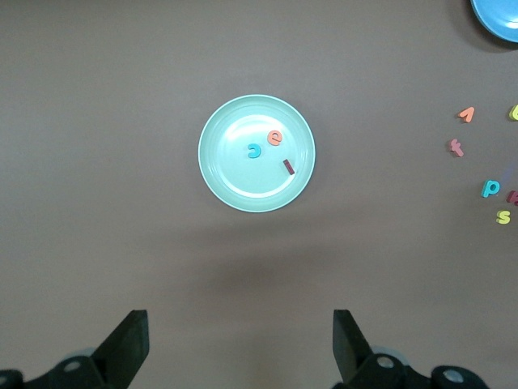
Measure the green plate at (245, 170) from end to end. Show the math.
Actual size ≈ 19.7 cm
Edges: (198, 153), (315, 153)
Apparent size = 315 − 198 = 117 px
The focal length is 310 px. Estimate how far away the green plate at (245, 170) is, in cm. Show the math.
Depth = focal length × actual size / apparent size = 310 × 19.7 / 117 = 52.2 cm
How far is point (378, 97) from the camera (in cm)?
54.2
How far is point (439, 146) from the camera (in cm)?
55.4
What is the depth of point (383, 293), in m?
0.592
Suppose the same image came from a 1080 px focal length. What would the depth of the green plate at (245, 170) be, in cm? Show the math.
Depth = focal length × actual size / apparent size = 1080 × 19.7 / 117 = 181.8 cm
